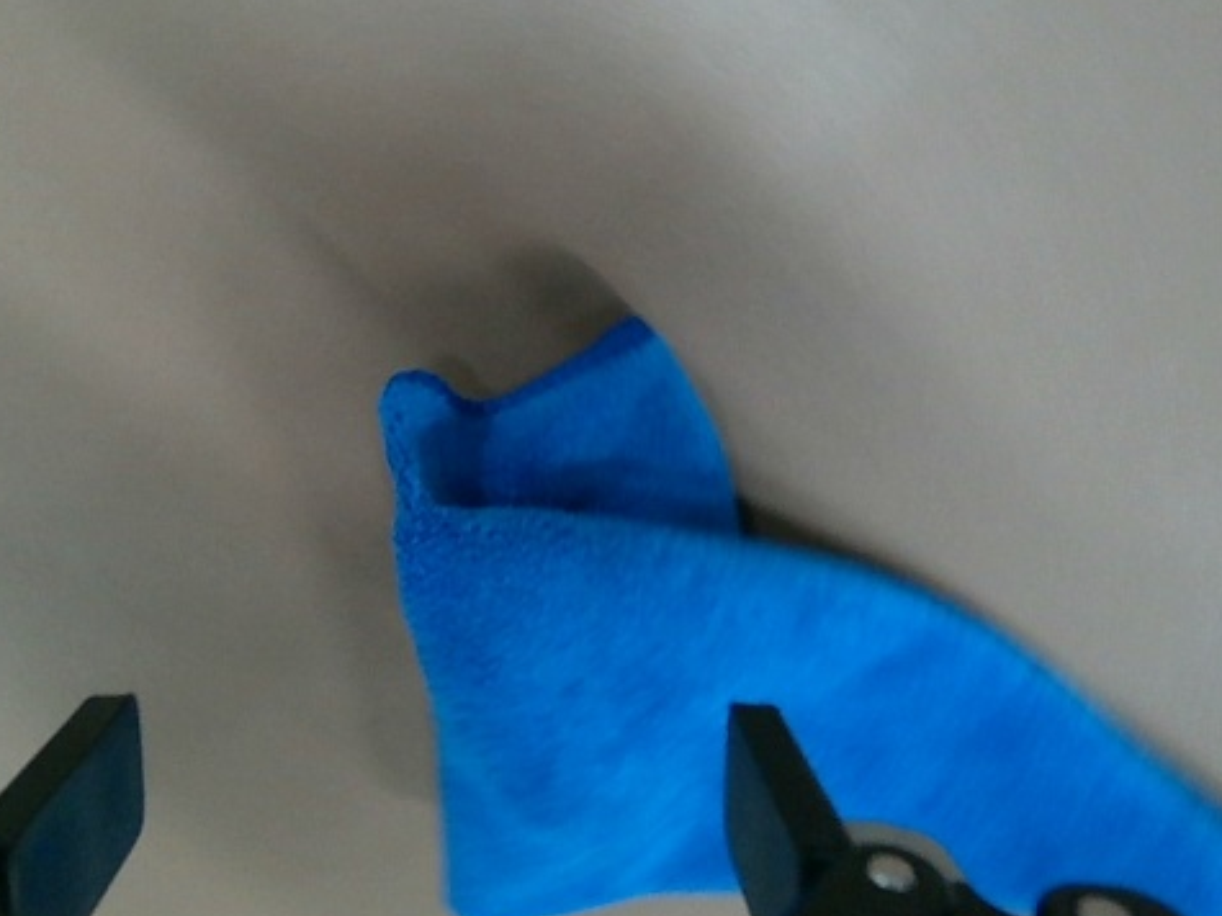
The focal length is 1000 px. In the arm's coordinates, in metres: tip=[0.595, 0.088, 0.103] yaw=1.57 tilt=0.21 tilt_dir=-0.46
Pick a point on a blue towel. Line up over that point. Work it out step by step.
Blue towel: pixel (595, 608)
Where the gripper would land: (472, 592)
Gap right in the image ≈ 0.025 m
Gap up in the image ≈ -0.010 m
Image right, in the arm's axes = (cos(yaw), sin(yaw)) = (cos(1.57), sin(1.57)) = (0.001, 1.000)
Image up, in the arm's axes = (-sin(yaw), cos(yaw)) = (-1.000, 0.001)
Move = gap right × image right + gap up × image up = 0.025 × (0.001, 1.000) + (-0.010) × (-1.000, 0.001) = (0.010, 0.025) m
Goal = tip + move = (0.595, 0.088) + (0.010, 0.025) = (0.605, 0.113) m
Distance to move = √(0.010² + 0.025²) = 0.027 m
Lined up before the move (within 0.02 m)? 0.027 ≥ 0.02, so no
